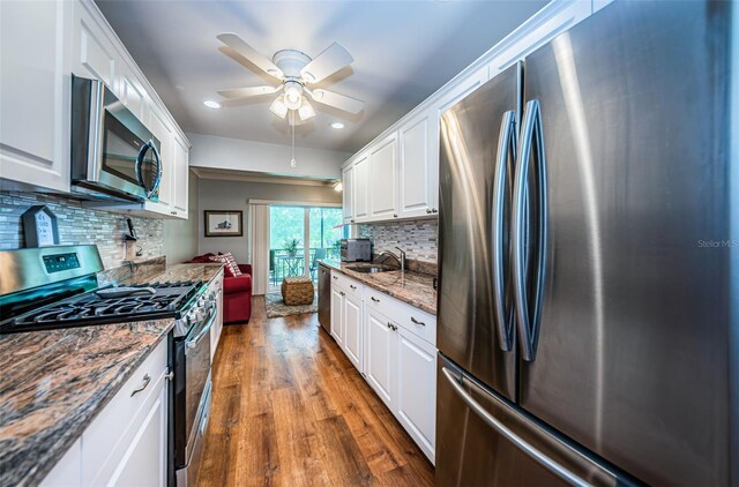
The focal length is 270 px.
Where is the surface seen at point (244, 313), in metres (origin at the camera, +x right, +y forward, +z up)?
(-1.67, 3.61, -0.93)

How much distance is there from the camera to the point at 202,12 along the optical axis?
1.47 meters

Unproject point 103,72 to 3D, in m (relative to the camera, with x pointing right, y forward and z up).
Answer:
(-1.27, 1.29, 0.82)

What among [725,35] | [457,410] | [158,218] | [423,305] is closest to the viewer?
[725,35]

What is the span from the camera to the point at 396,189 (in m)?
2.39

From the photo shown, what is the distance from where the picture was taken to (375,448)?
1.57 m

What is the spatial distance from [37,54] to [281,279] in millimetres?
5440

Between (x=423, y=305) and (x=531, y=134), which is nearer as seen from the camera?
(x=531, y=134)

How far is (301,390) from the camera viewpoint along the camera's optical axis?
2.13 metres

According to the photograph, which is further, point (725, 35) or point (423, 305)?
point (423, 305)

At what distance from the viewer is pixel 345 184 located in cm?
374

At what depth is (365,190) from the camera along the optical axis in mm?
3041

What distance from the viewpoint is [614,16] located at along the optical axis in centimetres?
63

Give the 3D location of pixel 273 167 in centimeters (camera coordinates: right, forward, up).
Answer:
(-128, 361, 101)

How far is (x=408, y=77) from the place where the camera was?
2.09m

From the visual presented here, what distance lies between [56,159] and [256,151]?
2.73 m

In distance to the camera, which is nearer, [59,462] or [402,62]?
[59,462]

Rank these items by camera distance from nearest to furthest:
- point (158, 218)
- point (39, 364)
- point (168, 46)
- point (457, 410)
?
point (39, 364) < point (457, 410) < point (168, 46) < point (158, 218)

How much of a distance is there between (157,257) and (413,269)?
2.70 meters

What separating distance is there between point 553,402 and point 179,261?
4.57m

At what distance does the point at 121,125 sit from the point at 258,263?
14.6 ft

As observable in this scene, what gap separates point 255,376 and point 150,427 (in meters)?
1.49

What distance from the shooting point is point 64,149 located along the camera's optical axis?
3.32 ft
